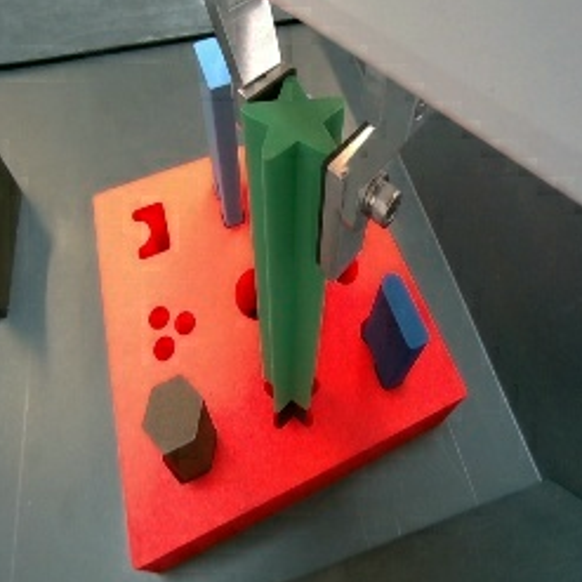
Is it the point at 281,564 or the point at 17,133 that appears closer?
the point at 281,564

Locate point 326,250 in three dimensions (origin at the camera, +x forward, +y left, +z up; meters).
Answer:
(0.126, -0.012, 0.010)

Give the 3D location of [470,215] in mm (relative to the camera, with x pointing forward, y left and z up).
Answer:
(329, -160, 51)

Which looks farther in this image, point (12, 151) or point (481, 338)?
point (12, 151)

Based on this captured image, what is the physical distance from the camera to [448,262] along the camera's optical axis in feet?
1.18

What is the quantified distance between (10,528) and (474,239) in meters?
0.40

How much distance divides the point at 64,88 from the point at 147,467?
40.3 centimetres

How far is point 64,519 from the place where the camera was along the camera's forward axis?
0.26m

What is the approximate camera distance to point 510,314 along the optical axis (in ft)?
0.98

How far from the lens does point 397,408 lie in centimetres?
25.0

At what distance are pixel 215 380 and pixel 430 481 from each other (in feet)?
0.56

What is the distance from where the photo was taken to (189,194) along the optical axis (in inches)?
12.61

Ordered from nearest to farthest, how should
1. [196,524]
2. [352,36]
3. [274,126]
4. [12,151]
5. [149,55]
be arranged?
[352,36]
[274,126]
[196,524]
[12,151]
[149,55]

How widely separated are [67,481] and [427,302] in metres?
0.32

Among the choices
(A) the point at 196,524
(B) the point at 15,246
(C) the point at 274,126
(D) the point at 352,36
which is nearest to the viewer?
(D) the point at 352,36

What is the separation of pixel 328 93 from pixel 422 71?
1.372 feet

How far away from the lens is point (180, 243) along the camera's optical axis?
0.981 ft

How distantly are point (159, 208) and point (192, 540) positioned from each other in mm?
203

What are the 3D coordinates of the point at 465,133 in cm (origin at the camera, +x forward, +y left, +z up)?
(32.3, -15.3, 10.4)

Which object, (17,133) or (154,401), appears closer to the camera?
(154,401)

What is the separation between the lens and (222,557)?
0.26 metres

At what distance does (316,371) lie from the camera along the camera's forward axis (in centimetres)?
25.9

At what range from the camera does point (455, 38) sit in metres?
0.07
